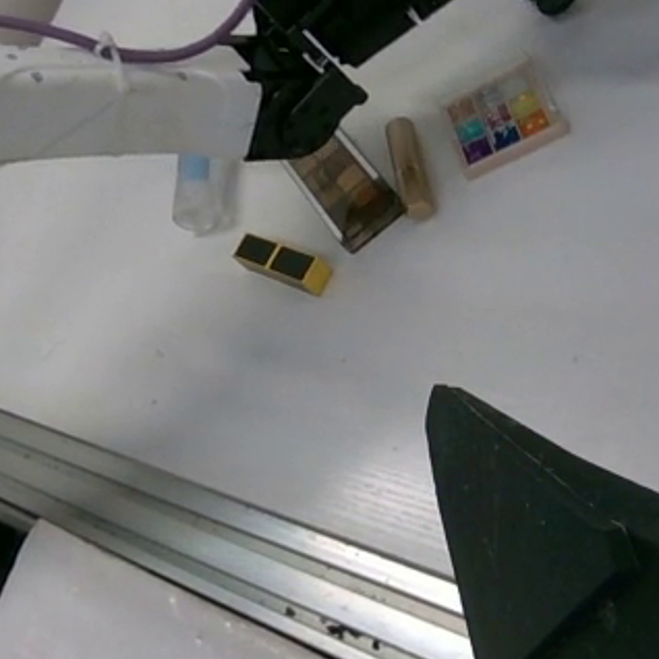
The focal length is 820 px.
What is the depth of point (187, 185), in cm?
65.4
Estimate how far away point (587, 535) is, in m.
0.083
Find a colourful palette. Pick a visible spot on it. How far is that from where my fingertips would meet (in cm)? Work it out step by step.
Where the fingertips would meet: at (191, 403), depth ≈ 14.9 cm
Colourful palette: at (502, 119), depth ≈ 54.8 cm
Forward = object depth − fingertip depth = 54.8 − 14.9 = 39.9 cm
Right of the fingertips ≈ 19.5 cm
Down from the fingertips ≈ -14.1 cm
Straight-line distance = √(forward² + right² + down²) = √(39.9² + 19.5² + (-14.1)²) = 46.6 cm
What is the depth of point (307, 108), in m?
0.514
